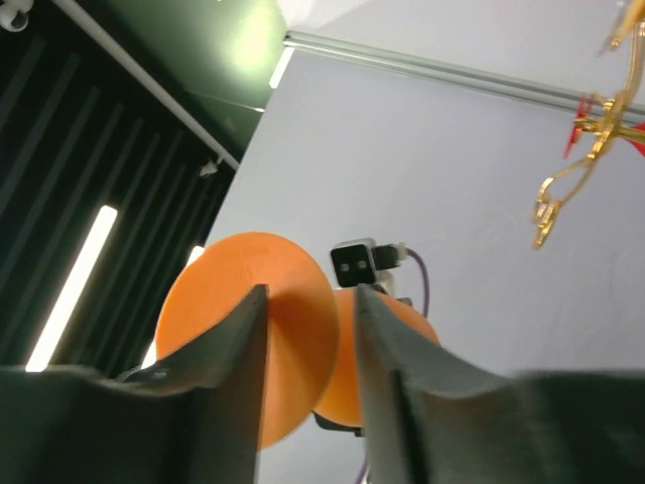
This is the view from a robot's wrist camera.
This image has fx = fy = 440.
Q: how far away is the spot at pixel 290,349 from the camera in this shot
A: 14.6 centimetres
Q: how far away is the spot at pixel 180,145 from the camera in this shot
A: 243.9 centimetres
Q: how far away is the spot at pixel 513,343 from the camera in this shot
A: 79.3 centimetres
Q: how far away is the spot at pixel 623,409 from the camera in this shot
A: 3.3 centimetres
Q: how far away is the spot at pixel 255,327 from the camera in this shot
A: 11.2 centimetres
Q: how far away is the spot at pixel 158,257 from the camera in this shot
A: 257.8 centimetres
